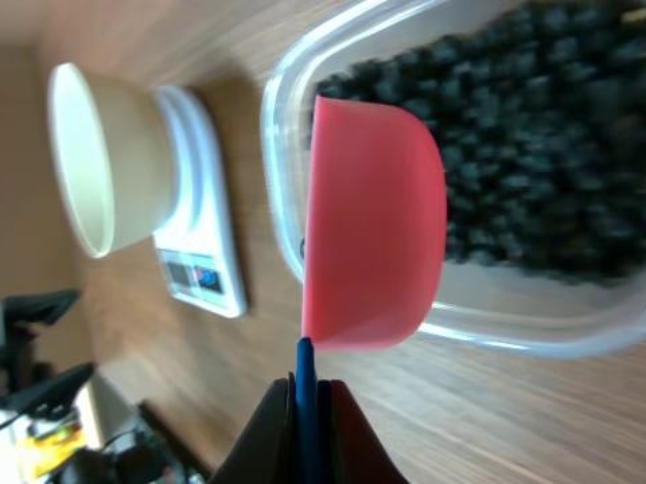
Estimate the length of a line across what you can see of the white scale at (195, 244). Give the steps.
Real span ~ 21.6 cm
Edges: (168, 87), (206, 308)
Apparent span = sqrt((206 - 168)**2 + (308 - 87)**2) = 224 px
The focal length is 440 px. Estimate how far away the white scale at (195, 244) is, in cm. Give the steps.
Distance = focal length * real span / apparent span = 440 * 21.6 / 224 = 42.4 cm
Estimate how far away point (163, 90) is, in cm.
39.1
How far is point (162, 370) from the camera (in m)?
0.67
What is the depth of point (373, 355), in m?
0.29
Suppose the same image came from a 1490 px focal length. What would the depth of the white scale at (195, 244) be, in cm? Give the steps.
Distance = focal length * real span / apparent span = 1490 * 21.6 / 224 = 143.7 cm
